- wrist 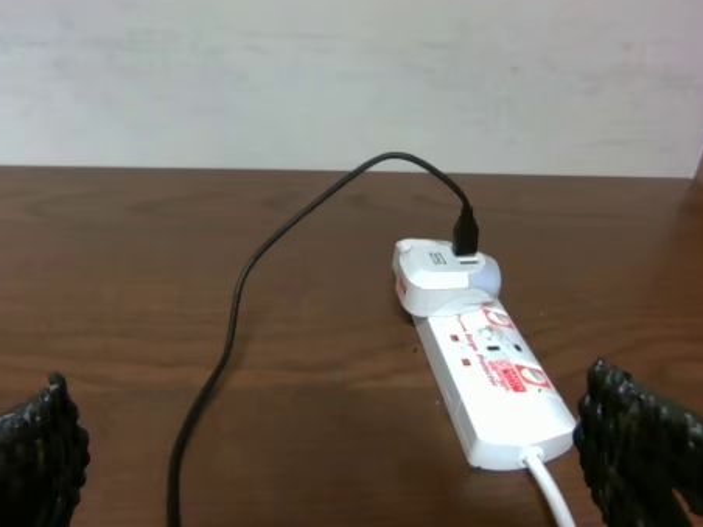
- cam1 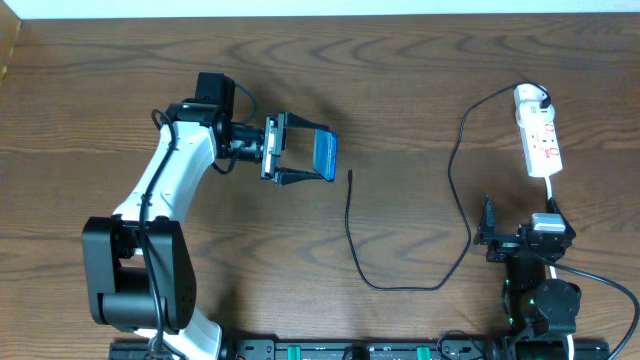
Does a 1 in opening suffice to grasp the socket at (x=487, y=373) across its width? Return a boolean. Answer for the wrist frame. False
